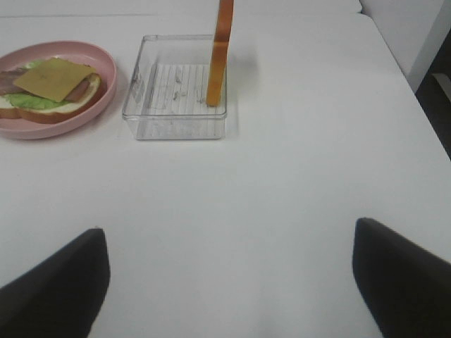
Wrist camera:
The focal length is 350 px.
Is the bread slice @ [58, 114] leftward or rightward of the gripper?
left
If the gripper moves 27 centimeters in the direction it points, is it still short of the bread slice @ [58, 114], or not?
Yes.
